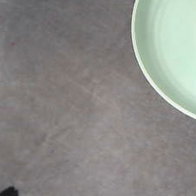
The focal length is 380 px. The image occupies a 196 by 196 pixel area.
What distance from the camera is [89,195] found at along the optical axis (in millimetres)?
327

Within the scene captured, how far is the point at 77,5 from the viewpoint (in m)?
0.398

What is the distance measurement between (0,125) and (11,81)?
4.5 cm

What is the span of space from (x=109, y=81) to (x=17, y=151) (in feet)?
0.351

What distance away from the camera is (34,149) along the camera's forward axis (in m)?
0.357

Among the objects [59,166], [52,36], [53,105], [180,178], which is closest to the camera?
[180,178]

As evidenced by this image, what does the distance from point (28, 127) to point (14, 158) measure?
32 millimetres

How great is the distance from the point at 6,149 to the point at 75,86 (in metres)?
0.087

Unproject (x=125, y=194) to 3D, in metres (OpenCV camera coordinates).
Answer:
(0.023, 0.080, 0.318)

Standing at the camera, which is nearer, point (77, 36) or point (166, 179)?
point (166, 179)

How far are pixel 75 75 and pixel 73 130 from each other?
0.182ft

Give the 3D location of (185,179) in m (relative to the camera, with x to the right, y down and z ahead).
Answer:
(0.071, 0.066, 0.308)

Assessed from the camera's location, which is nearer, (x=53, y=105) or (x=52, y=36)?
(x=53, y=105)

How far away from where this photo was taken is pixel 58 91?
37.0cm

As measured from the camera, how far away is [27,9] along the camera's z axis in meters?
0.415

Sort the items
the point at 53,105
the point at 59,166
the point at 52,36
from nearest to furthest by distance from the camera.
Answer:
the point at 59,166
the point at 53,105
the point at 52,36

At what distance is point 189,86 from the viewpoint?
1.096 ft

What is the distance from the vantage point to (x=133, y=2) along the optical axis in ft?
1.244

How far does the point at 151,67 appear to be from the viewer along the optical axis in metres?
0.334

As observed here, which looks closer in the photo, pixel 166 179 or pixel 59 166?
pixel 166 179

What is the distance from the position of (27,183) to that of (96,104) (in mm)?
93

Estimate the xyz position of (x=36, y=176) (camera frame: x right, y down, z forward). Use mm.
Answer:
(-55, 71, 347)

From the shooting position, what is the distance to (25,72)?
0.388m
